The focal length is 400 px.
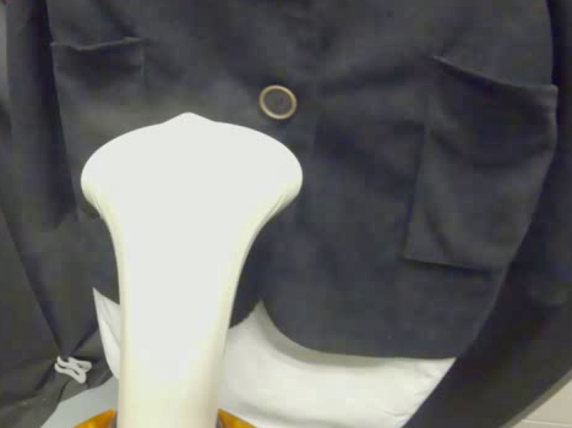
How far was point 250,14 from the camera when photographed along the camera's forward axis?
201mm

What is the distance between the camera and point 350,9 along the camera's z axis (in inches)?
7.57

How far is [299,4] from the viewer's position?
19.5 cm

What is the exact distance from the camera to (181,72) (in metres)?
0.22
